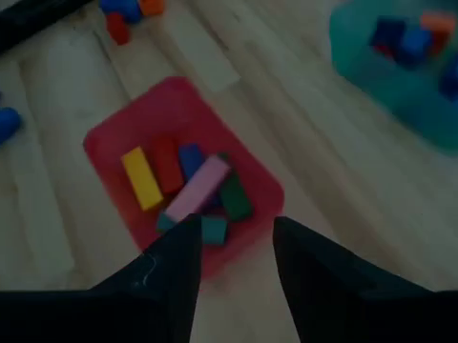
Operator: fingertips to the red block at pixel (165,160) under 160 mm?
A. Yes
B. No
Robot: B. No
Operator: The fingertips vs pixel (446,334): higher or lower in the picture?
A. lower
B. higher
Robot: B. higher
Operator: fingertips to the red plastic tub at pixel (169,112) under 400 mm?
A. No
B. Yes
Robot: B. Yes
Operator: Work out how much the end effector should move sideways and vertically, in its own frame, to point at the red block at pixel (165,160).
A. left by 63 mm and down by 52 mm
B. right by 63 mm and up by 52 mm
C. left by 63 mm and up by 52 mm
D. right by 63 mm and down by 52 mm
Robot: A. left by 63 mm and down by 52 mm
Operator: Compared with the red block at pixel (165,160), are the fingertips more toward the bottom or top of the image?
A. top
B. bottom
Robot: B. bottom
